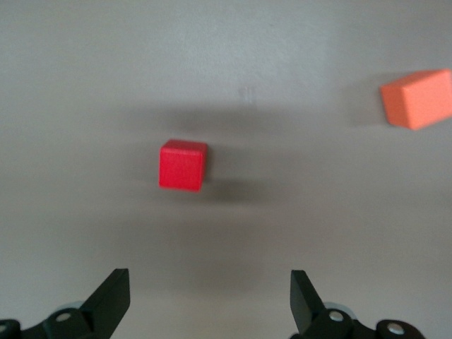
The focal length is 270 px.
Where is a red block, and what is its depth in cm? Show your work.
Pixel: (182, 158)
Edges: (159, 162), (204, 167)
Apparent size = sqrt((204 - 159)**2 + (167 - 162)**2) = 45 px
Actual size ~ 5.2 cm
Distance from the camera = focal length * actual size / apparent size = 270 * 5.2 / 45 = 31.2 cm
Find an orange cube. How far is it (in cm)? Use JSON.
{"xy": [417, 99], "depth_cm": 28.8}
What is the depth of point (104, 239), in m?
0.40
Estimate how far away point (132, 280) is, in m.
0.42
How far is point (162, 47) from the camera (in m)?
0.32
